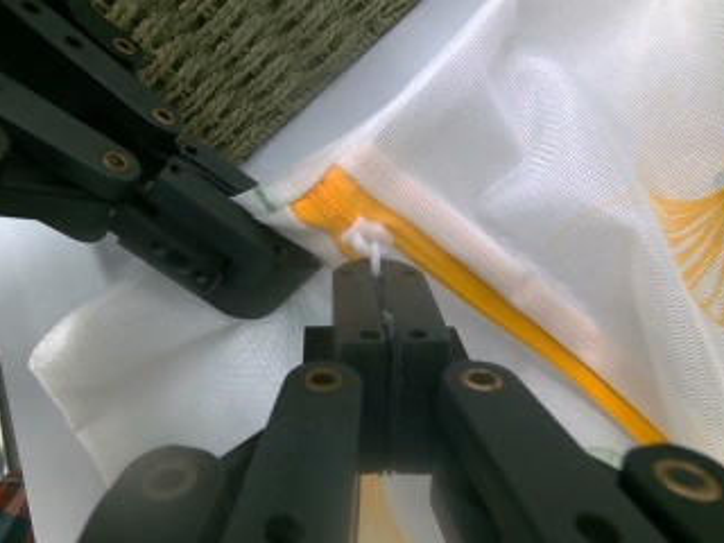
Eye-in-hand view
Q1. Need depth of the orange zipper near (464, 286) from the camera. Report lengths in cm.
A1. around 13.3 cm

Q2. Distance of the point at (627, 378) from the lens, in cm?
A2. around 11.7 cm

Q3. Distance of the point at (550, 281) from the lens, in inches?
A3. around 5.4 in

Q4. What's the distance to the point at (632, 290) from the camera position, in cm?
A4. around 12.6 cm

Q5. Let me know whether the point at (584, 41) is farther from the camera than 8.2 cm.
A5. yes

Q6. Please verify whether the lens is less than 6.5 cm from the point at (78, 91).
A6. no

